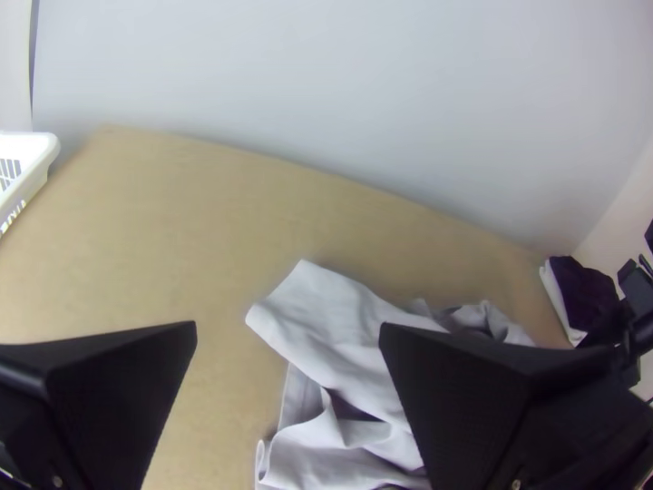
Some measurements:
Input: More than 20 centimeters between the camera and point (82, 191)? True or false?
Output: true
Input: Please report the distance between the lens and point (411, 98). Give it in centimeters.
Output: approximately 59.7 centimeters
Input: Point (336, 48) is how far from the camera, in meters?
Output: approximately 0.521 meters
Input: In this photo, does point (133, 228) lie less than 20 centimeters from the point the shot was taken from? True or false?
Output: false
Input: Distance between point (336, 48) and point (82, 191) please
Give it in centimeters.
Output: approximately 50.2 centimeters
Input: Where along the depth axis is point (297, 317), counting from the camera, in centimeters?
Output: approximately 27.4 centimeters
